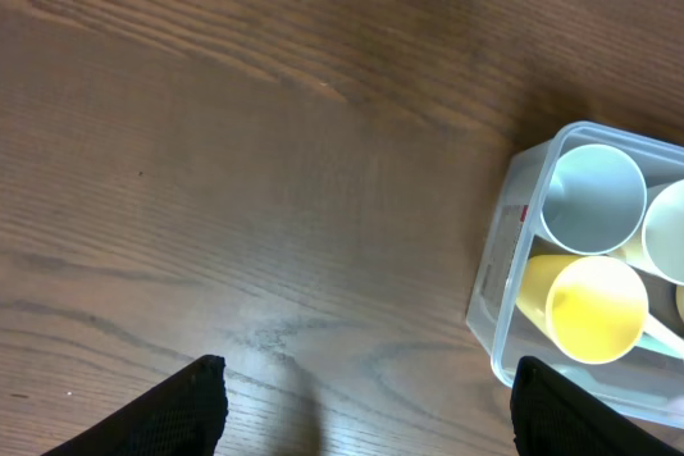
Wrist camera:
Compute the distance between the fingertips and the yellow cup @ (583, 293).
roughly 28 centimetres
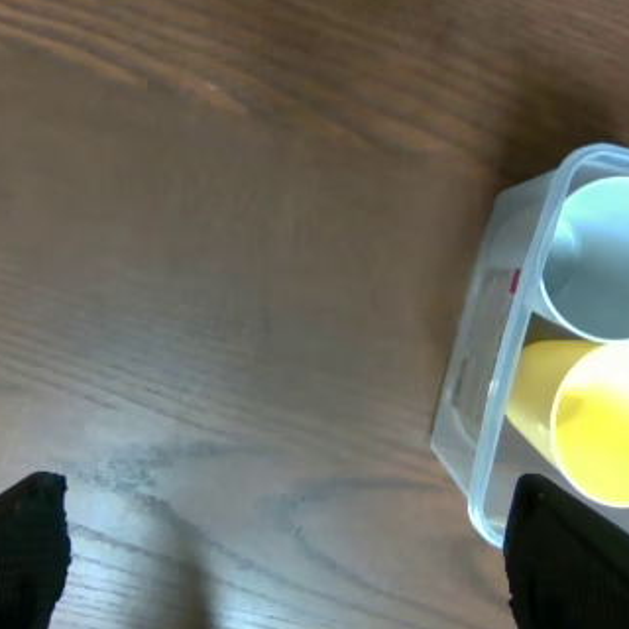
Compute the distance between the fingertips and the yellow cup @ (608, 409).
roughly 29 centimetres
